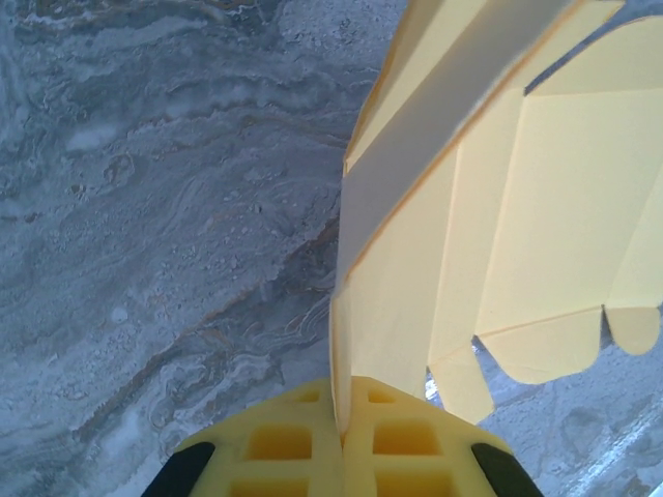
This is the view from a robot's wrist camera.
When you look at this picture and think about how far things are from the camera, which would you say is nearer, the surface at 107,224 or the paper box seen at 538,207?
the paper box seen at 538,207
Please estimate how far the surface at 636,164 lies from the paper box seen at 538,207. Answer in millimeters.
approx. 64 mm
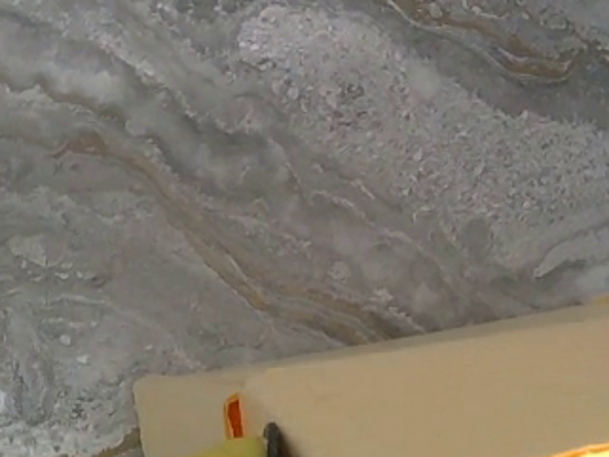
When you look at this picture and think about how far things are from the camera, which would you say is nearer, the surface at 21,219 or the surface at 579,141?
the surface at 21,219
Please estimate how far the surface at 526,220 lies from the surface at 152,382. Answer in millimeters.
approx. 134 mm
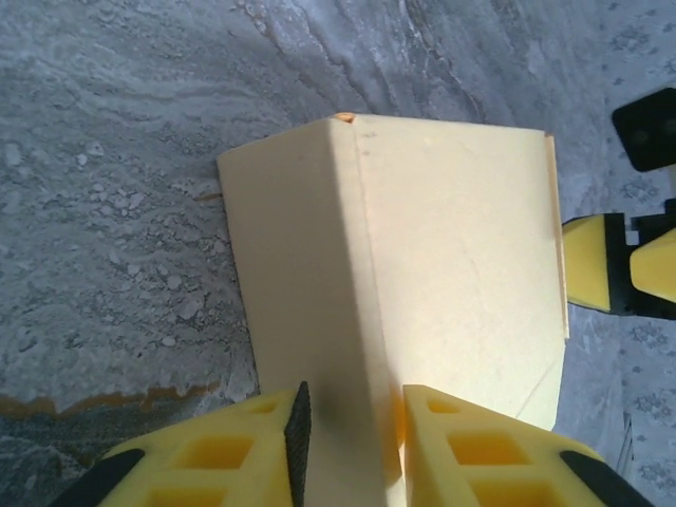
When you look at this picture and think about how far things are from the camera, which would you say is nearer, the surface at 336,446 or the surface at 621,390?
the surface at 336,446
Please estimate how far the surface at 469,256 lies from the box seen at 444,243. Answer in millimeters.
approx. 17 mm
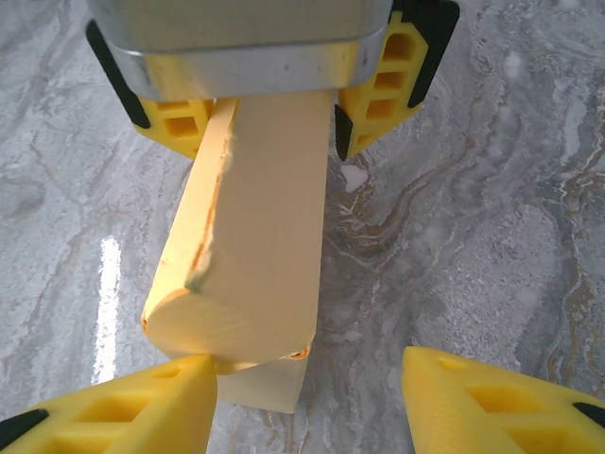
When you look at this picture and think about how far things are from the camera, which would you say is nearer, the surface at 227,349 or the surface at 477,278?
the surface at 227,349
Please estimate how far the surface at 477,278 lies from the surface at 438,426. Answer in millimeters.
approx. 168 mm
